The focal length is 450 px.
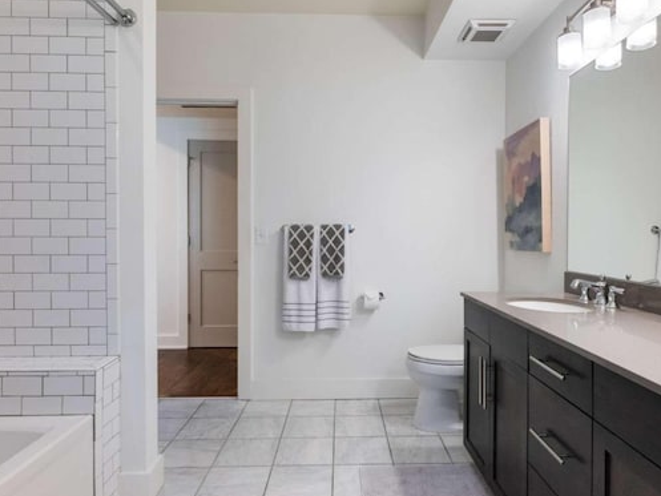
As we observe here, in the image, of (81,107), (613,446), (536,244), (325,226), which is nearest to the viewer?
(613,446)

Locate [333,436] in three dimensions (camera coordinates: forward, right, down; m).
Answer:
(2.42, 0.02, 1.01)

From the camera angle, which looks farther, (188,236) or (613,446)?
(188,236)

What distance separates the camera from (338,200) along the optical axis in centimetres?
294

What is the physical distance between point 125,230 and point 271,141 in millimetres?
1332

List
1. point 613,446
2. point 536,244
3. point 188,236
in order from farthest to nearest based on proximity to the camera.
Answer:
point 188,236 > point 536,244 > point 613,446

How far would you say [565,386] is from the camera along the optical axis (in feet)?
3.74

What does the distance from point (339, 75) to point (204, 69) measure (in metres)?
0.88

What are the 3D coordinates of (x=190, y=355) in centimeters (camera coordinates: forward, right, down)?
(408, -124, 96)

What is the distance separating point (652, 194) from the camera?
1552mm

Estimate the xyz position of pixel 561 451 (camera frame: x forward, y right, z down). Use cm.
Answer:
(116, 62, 54)

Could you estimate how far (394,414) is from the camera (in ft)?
8.89

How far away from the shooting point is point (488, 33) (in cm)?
247

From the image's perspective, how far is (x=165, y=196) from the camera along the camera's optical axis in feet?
13.8

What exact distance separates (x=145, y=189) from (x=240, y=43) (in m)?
1.54

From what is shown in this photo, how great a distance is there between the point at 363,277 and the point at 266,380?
930 mm

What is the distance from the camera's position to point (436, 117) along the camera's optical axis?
2.91 metres

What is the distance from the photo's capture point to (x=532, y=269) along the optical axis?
8.22ft

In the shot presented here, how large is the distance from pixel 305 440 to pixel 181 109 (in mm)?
3109

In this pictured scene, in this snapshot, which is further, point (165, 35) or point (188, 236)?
point (188, 236)

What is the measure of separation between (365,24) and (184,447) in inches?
107

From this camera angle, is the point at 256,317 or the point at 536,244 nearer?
the point at 536,244

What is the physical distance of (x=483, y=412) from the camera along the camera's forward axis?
6.01ft
